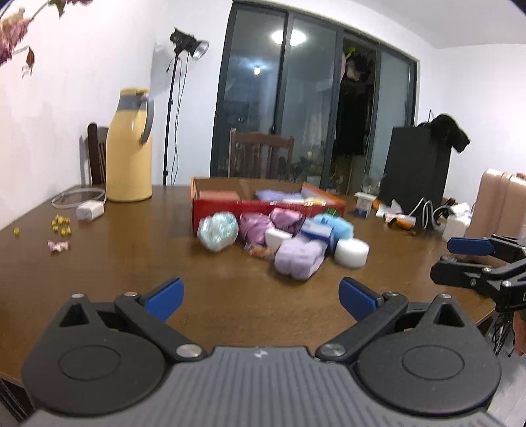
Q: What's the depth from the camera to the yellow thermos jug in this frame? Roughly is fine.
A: 56 cm
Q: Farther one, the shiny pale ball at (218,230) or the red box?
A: the red box
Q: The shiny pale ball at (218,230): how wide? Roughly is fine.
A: 7 cm
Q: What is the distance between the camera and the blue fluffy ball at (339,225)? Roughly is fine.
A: 43 cm
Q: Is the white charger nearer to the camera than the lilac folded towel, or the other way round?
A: the lilac folded towel
